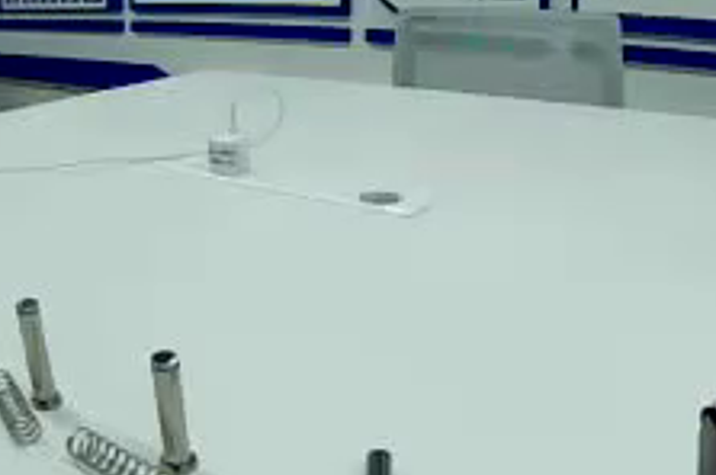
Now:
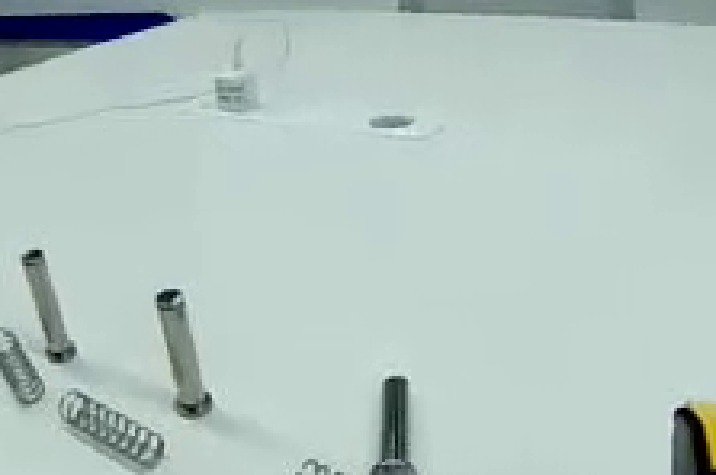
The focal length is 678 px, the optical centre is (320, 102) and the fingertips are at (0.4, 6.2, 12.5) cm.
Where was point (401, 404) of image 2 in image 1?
out of view
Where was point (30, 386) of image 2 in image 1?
[27, 427]
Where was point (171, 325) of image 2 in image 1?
[164, 386]
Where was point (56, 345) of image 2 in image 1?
[42, 393]
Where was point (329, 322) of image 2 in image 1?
[314, 393]
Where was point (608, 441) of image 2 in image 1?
out of view
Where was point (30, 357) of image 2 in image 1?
[24, 400]
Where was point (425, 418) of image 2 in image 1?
out of view
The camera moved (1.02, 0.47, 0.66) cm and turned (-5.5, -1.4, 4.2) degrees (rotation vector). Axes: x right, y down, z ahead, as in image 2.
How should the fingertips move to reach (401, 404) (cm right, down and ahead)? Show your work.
Same point in image 1: out of view, so can't triangulate
Estimated depth: about 24.3 cm
Right of the camera: about 3.1 cm
Down from the camera: about 11.7 cm
Offset = (right, down, depth) - fingertips = (3.1, 11.7, 24.3) - (0.4, 6.2, 12.5) = (2.7, 5.5, 11.8) cm
Between the fingers? no
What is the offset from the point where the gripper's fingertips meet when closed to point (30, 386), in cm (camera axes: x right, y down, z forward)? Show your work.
Same point in image 1: (27, 427)
Lens distortion: too large to triangulate
Estimated depth: about 27.0 cm
Right of the camera: about -13.2 cm
Down from the camera: about 13.0 cm
Offset = (right, down, depth) - fingertips = (-13.2, 13.0, 27.0) - (0.4, 6.2, 12.5) = (-13.6, 6.8, 14.5) cm
Between the fingers? no
